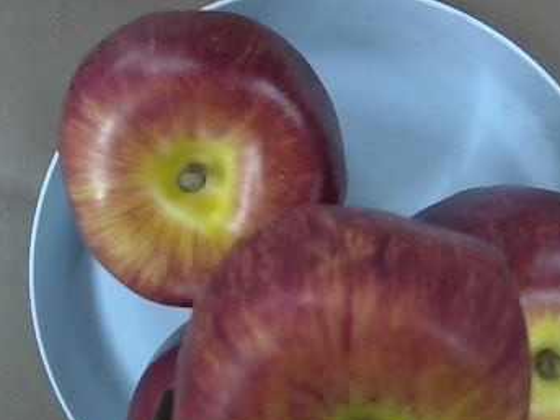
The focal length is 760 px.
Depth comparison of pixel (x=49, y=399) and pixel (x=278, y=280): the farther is pixel (x=49, y=399).
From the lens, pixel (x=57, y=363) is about 24 cm away.
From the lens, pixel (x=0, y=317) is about 26 cm away.
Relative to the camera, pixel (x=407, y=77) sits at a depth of 23 cm.
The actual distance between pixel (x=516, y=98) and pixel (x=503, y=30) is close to 2 cm.
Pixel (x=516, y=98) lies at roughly 23 cm from the camera.
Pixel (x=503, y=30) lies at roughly 23 cm from the camera.
